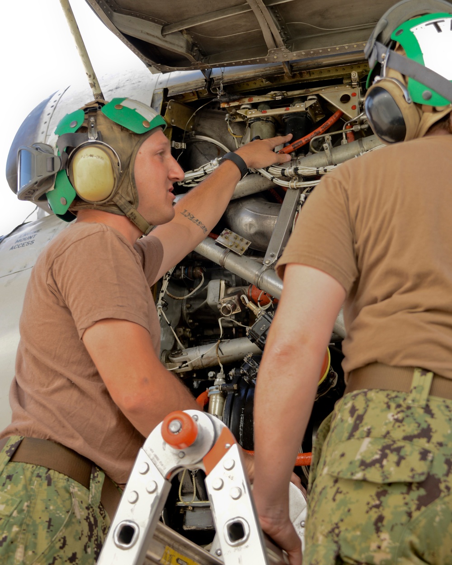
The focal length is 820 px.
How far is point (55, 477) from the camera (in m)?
1.393
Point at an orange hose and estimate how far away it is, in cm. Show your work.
Pixel: (298, 460)
Edges: (243, 450), (311, 460)
Span in the image = sqrt((311 - 243)^2 + (460 - 450)^2) = 69 px
Actual span ≈ 14.8 cm
Depth = focal length * actual span / span in the image = 820 * 14.8 / 69 = 175.9 cm
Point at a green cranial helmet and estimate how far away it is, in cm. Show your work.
Pixel: (91, 160)
Edges: (21, 199), (158, 114)
Span in the image = sqrt((158 - 21)^2 + (199 - 114)^2) = 161 px
Actual span ≈ 32.3 cm
Depth = focal length * actual span / span in the image = 820 * 32.3 / 161 = 164.5 cm
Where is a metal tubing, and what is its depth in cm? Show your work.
Pixel: (252, 273)
Edges: (200, 243), (345, 329)
Span in the image = sqrt((345 - 200)^2 + (329 - 243)^2) = 169 px
Actual span ≈ 42.5 cm
Depth = focal length * actual span / span in the image = 820 * 42.5 / 169 = 206.2 cm
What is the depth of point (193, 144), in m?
2.346
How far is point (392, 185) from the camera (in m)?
1.215
